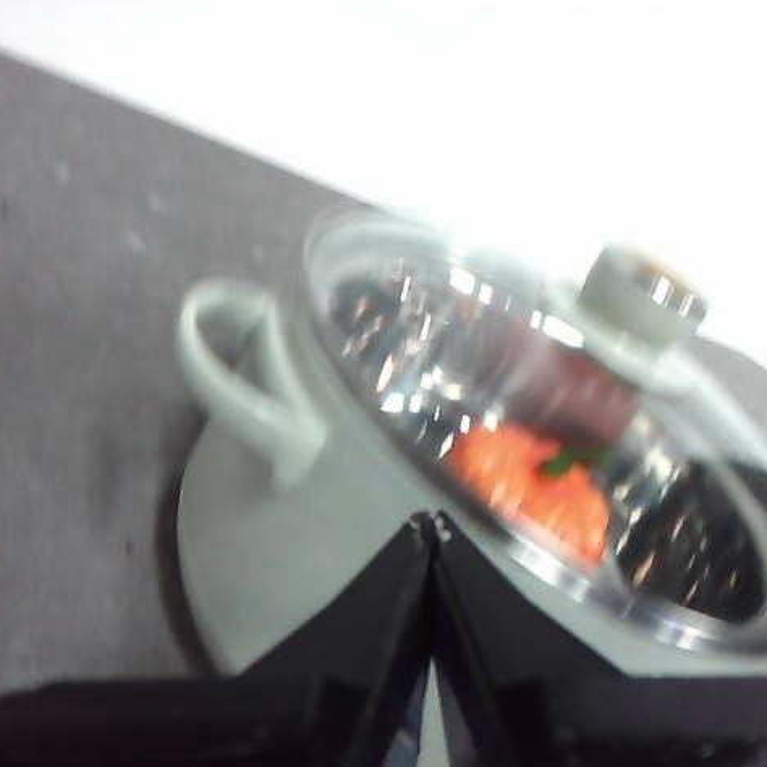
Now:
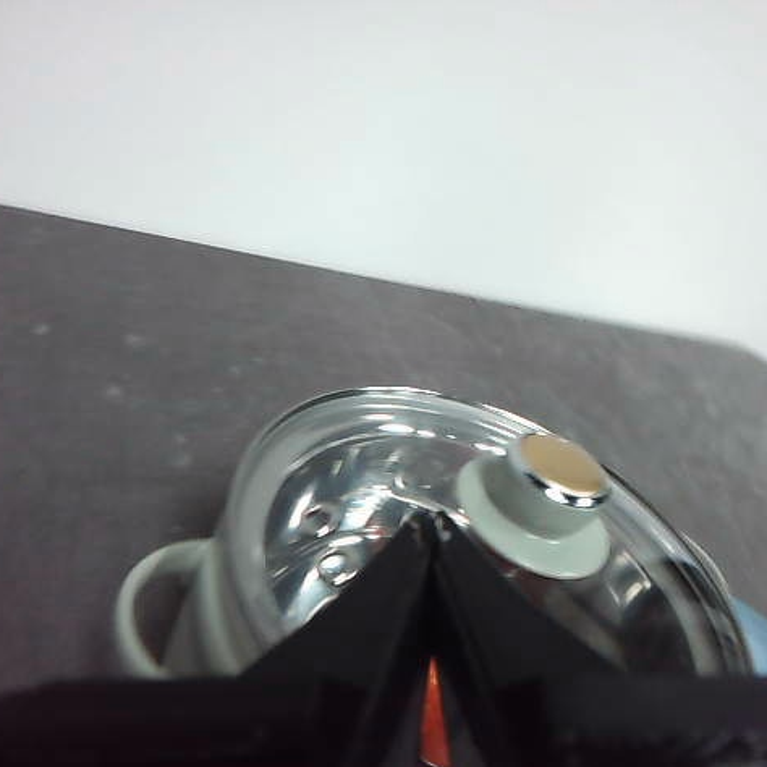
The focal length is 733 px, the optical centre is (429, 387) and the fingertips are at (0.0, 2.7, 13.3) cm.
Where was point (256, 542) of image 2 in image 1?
[326, 302]
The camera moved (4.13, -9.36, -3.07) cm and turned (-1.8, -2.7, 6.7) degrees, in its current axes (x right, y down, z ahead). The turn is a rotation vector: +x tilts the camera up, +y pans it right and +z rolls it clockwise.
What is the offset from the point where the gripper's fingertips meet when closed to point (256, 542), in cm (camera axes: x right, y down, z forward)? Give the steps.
In image 1: (326, 302)
Lens distortion: small
Corrected for the turn = (326, 302) rotated by (1.8, 2.7, -6.7) degrees = (350, 290)
Disparity in y = 290 − 542 = -252 px
Pixels from centre = 290 − 387 = -97 px
Depth = (focal length × move down − pixels from centre × move ahead) / disparity = (733 × (-9.36) − (-97) × (-3.07)) / (-252) = (-6860.88 − 297.79) / (-252) = -7158.67 / (-252) = 28.4 cm
Right of the camera = (x − centre x) × depth / focal length = (256 − 429) × 28.4 / 733 = -6.7 cm
Down from the camera = (y − centre y) × depth / focal length = (542 − 387) × 28.4 / 733 = 6.0 cm
Offset = (right, down, depth) − fingertips = (-6.7, 6.0, 28.4) − (0.0, 2.7, 13.3) = (-6.7, 3.3, 15.1) cm
Is that point where the fingertips would close? no
